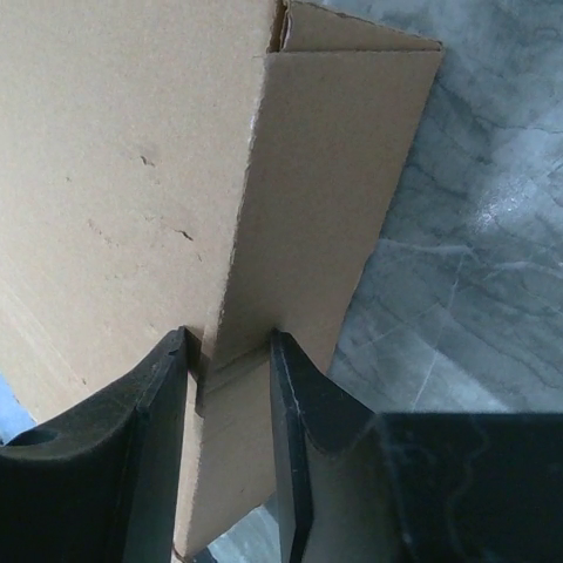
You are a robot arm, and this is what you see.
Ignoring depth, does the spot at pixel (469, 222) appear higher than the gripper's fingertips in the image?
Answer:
Yep.
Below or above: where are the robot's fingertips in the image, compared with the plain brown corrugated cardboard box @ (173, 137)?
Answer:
Below.
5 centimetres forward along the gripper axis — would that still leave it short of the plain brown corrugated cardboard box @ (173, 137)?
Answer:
Nope.
